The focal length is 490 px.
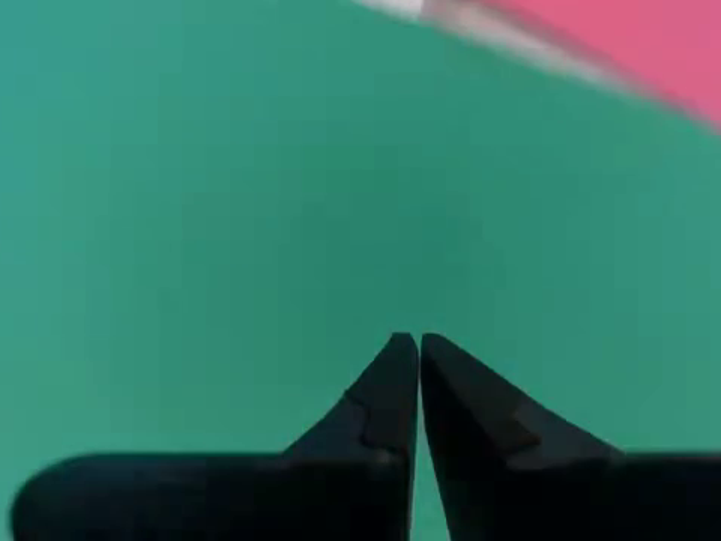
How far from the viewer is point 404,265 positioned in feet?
0.420

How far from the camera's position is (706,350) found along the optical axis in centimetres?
12.7

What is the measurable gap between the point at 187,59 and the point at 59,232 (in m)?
0.054

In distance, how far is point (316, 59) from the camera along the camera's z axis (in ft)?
0.402

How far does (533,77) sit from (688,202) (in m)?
0.052

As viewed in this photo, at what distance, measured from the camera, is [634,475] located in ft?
0.111

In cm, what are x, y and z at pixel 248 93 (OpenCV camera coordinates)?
(-2.8, -4.4, 12.3)

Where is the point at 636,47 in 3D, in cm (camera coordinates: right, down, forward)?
(7.0, -5.6, 12.0)

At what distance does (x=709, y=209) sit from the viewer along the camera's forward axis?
12.2cm

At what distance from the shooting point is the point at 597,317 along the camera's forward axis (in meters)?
0.128

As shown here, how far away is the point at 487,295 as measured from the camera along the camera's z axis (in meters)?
0.128

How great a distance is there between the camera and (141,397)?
13.3 centimetres

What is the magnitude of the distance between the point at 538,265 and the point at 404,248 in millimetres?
36

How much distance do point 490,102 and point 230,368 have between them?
0.098 m

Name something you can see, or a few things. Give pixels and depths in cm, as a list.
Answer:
- green sheet (196, 226): 12.7 cm
